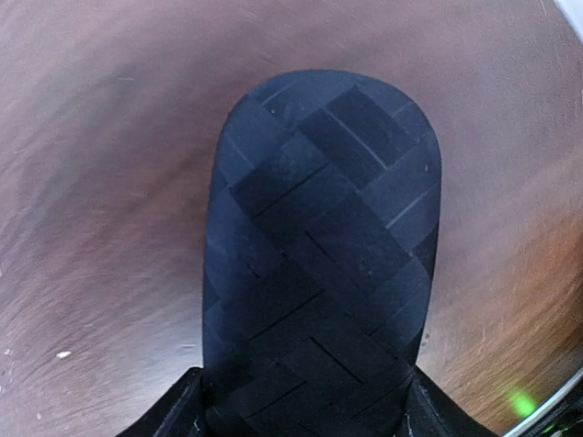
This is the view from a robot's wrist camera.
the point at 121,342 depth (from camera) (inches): 5.1
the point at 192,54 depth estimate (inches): 4.8
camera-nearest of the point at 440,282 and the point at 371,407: point at 371,407
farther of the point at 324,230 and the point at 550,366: point at 550,366
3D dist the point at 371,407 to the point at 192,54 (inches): 5.9
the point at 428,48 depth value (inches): 4.7
